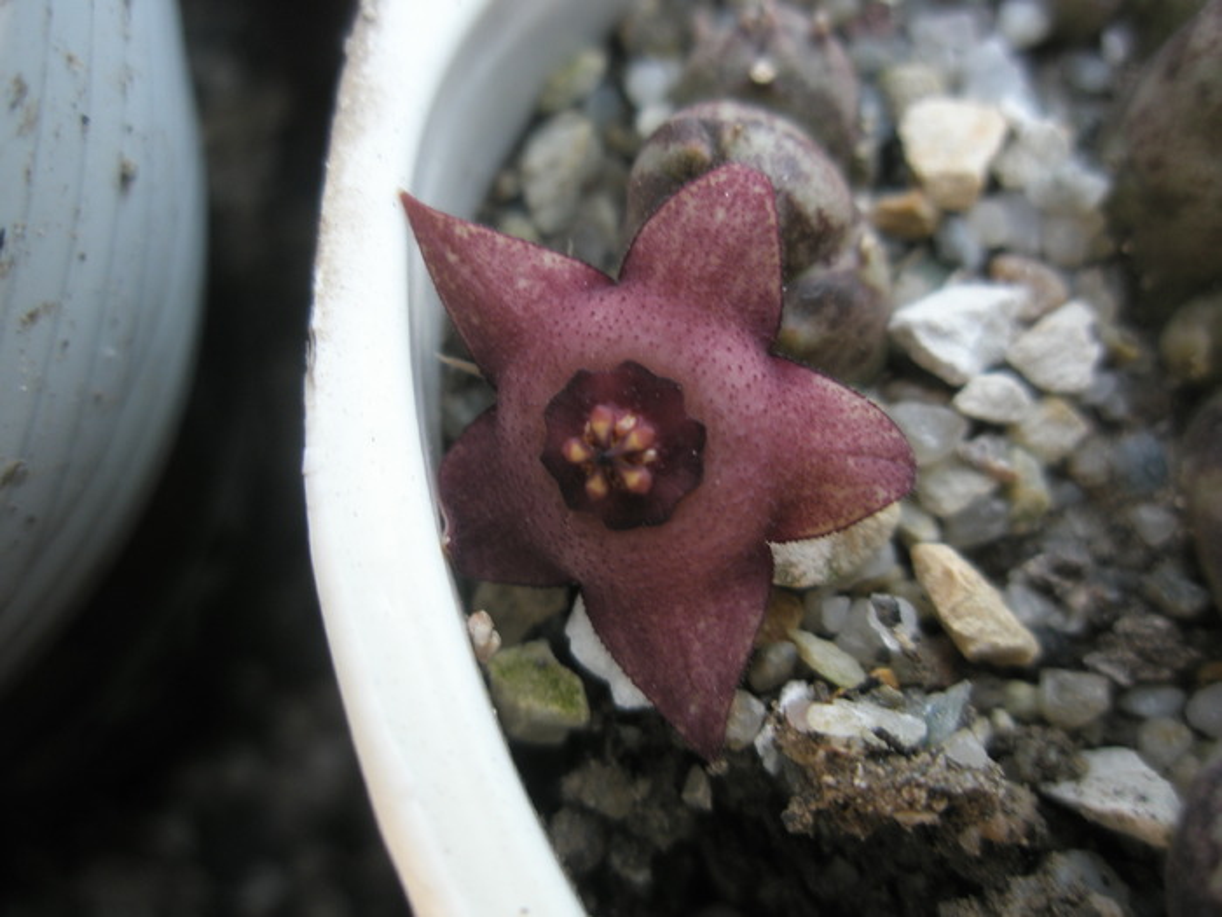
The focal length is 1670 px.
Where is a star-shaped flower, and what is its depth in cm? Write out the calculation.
Pixel: (650, 434)
Endpoints: (576, 261), (723, 737)
Span in pixels = √((723 − 576)² + (737 − 261)²) = 498 px
Actual span ≈ 2.3 cm
Distance = focal length × actual span / span in pixels = 1670 × 2.3 / 498 = 7.7 cm
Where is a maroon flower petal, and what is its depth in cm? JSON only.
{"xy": [685, 636], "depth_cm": 7.6}
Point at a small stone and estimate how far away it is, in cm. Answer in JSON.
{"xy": [1121, 795], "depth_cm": 8.0}
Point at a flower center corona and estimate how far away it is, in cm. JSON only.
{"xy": [624, 446], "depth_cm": 7.3}
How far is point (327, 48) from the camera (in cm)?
13.0
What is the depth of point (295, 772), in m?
0.13
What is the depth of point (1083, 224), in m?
0.10
